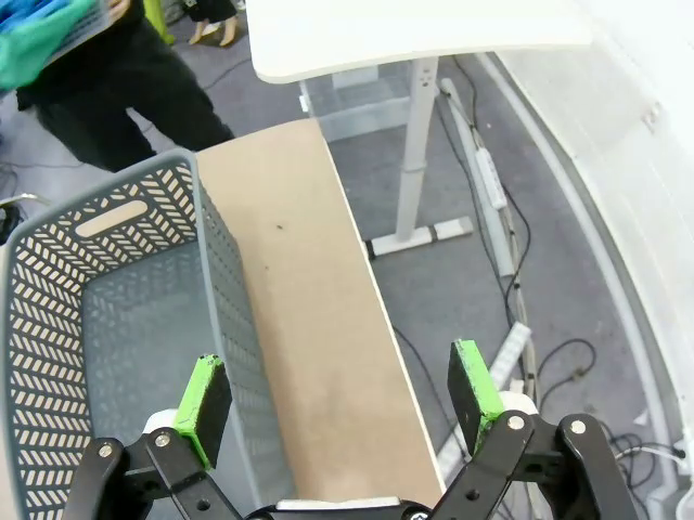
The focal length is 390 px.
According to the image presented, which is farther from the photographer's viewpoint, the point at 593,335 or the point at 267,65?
the point at 593,335

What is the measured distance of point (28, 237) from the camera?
0.968 ft

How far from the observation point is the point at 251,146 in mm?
444

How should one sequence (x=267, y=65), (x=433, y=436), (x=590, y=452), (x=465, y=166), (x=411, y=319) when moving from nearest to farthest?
1. (x=590, y=452)
2. (x=267, y=65)
3. (x=433, y=436)
4. (x=411, y=319)
5. (x=465, y=166)

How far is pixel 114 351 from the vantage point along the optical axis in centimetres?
35.6

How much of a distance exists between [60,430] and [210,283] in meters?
0.236

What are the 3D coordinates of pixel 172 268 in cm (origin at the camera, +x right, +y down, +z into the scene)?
(-18.0, -0.3, 38.6)

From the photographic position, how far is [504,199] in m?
1.370

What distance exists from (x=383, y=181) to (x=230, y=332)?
1.290 m

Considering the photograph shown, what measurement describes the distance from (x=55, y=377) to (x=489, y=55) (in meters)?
2.095

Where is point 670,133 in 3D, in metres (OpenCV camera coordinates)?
(0.926, -0.391, 0.802)

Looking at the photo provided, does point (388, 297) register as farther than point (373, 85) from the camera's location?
No

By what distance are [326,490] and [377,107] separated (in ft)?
4.709

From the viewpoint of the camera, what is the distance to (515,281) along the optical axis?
128.0 cm

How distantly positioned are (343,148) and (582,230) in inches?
39.50

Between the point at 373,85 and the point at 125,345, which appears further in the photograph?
the point at 373,85

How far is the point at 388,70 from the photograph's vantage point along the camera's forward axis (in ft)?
5.503

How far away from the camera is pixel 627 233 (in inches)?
45.02

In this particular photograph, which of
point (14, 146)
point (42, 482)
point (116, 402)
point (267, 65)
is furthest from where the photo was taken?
point (14, 146)

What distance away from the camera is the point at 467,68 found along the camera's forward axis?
67.14 inches

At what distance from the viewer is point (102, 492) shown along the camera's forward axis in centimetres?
6.8

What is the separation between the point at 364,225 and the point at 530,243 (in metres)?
0.610

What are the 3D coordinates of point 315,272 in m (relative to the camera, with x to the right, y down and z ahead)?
(-0.030, 0.002, 0.375)
